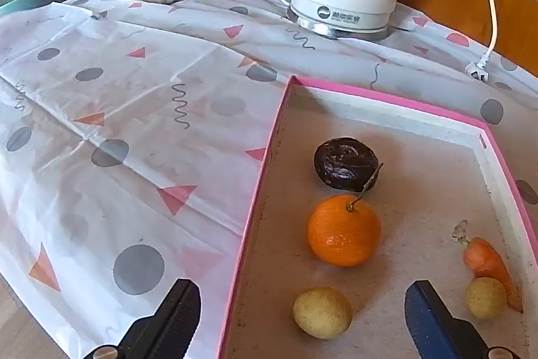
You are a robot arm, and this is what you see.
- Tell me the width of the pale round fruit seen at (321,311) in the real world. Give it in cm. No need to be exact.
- 3 centimeters
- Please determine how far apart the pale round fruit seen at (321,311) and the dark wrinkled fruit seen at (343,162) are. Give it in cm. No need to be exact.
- 10 centimeters
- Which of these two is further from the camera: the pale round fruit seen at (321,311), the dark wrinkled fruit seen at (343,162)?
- the dark wrinkled fruit
